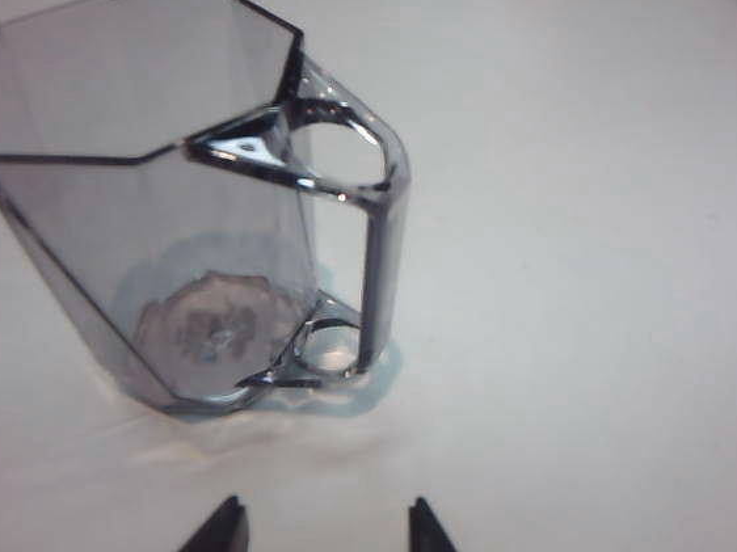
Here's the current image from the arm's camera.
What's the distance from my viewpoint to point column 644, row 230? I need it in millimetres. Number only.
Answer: 246
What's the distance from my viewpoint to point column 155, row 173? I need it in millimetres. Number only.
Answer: 121
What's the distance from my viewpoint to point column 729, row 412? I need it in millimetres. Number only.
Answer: 187
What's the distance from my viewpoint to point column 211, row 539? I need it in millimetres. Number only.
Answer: 84
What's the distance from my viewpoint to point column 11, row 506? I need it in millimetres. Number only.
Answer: 171
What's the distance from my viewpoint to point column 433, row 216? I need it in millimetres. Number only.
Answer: 254
